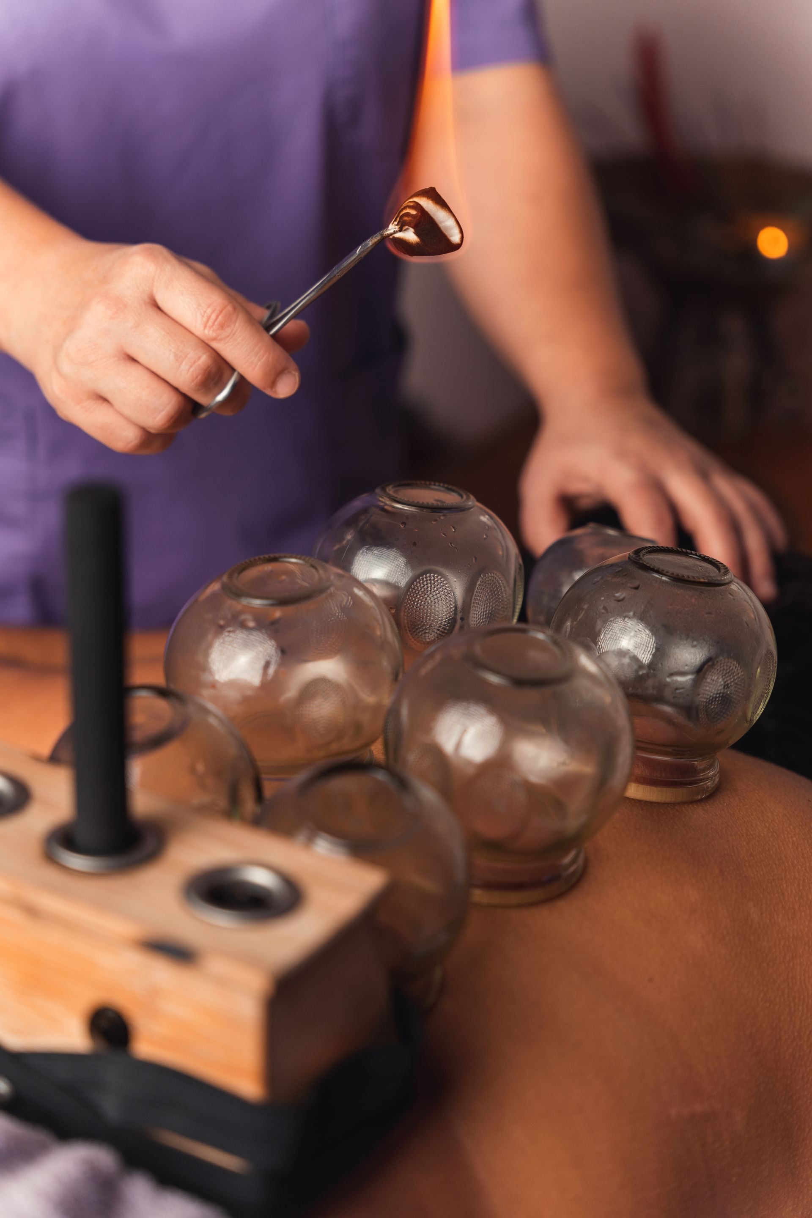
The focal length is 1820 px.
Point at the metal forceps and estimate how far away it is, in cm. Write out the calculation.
Position in the image: (297, 307)
Opposite edges: (193, 414), (392, 224)
Apparent size = sqrt((392 - 193)**2 + (414 - 224)**2) = 275 px
Physical size ~ 11.5 cm
Depth = focal length * physical size / apparent size = 1820 * 11.5 / 275 = 76.1 cm
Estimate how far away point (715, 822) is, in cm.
71.1
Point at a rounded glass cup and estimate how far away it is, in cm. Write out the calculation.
Position in the image: (516, 752)
Opposite edges: (477, 630), (560, 890)
Apparent size = sqrt((560 - 477)**2 + (890 - 630)**2) = 273 px
Physical size ~ 9.2 cm
Depth = focal length * physical size / apparent size = 1820 * 9.2 / 273 = 61.3 cm
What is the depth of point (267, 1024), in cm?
52.5
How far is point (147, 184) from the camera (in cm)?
104.0
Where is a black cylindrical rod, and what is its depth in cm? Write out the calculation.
Position in the image: (99, 670)
Opposite edges: (91, 484), (102, 853)
Apparent size = sqrt((102 - 91)**2 + (853 - 484)**2) = 369 px
Physical size ~ 11.1 cm
Depth = focal length * physical size / apparent size = 1820 * 11.1 / 369 = 54.7 cm
